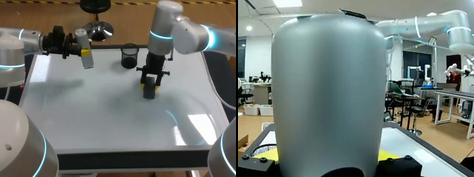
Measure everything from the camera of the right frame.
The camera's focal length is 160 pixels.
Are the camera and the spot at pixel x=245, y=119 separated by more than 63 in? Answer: yes
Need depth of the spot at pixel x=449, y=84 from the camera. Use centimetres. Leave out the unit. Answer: 506.2
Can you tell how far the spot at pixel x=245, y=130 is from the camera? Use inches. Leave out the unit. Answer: 87.7
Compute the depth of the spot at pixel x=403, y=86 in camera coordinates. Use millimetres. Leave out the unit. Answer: 4334
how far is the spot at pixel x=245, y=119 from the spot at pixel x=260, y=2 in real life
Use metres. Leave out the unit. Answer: 2.636
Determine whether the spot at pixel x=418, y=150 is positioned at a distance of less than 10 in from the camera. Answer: no
